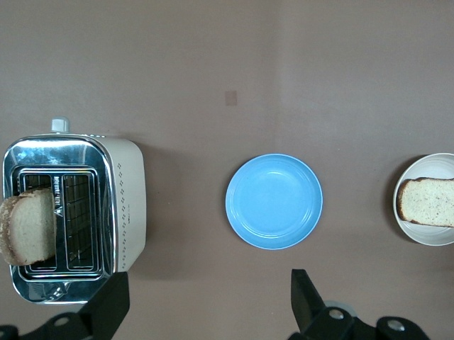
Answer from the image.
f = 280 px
Measuring sideways from the toaster, which edge of the frame, right or left, could a ruler reach only in the longest distance? -> right
Which border of the frame, right or left, lies nearest the toaster? -> left
